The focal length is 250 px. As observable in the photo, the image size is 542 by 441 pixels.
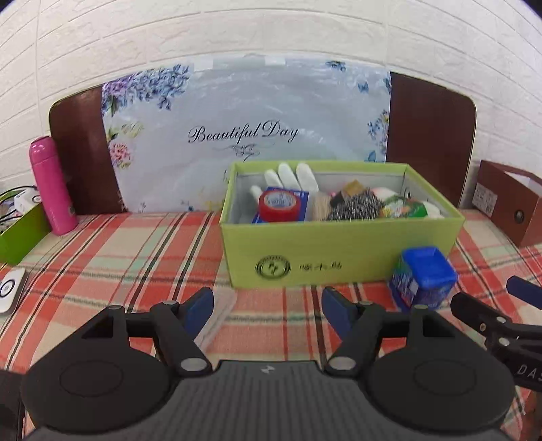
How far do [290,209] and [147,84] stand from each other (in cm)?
30.7

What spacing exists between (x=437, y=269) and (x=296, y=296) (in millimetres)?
156

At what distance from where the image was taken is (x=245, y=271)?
260mm

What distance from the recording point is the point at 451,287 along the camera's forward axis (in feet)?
0.69

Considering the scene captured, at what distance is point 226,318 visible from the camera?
24.3cm

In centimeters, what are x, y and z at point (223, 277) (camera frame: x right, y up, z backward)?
(-5.2, -5.6, -29.1)

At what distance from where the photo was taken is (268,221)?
28.0 centimetres

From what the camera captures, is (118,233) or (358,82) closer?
(358,82)

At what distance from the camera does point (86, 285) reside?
0.883ft

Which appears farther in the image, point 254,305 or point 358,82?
point 358,82

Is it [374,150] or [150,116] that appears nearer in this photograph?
[150,116]

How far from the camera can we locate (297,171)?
1.149 ft

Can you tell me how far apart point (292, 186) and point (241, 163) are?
8.1cm

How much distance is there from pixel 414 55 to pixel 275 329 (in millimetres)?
479

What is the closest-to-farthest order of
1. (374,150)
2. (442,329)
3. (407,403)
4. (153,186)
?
(407,403) < (442,329) < (374,150) < (153,186)

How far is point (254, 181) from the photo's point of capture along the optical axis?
0.37 meters

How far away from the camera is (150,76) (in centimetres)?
31.7

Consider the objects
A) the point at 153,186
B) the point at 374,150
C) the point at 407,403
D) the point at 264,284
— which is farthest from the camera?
the point at 153,186

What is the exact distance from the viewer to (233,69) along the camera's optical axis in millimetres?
318

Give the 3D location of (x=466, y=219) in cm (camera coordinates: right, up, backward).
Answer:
(38.8, 2.0, -37.7)

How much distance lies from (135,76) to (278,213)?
0.33 meters

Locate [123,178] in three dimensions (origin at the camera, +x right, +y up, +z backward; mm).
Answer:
(-266, 94, -405)

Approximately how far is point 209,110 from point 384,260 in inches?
12.72
